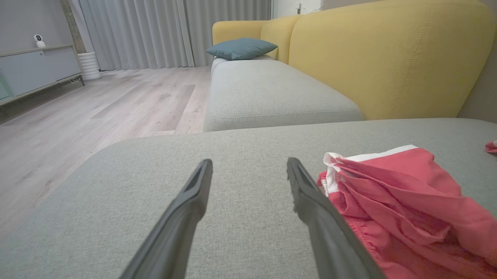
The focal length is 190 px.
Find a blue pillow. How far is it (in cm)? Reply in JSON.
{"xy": [241, 47], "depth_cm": 157.7}
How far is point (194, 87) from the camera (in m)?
2.189
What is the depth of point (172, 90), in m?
2.082
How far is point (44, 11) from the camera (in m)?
2.107
